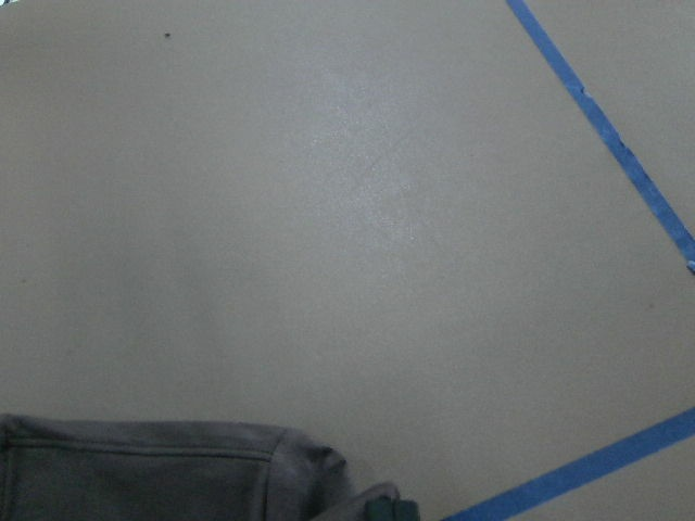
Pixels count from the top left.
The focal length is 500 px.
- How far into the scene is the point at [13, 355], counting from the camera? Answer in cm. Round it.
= 26
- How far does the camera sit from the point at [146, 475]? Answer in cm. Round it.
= 23
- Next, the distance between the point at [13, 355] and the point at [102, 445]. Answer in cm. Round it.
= 7
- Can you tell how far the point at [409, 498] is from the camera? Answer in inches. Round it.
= 9
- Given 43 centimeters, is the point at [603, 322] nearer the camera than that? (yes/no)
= yes
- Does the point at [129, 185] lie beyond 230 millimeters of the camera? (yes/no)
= yes
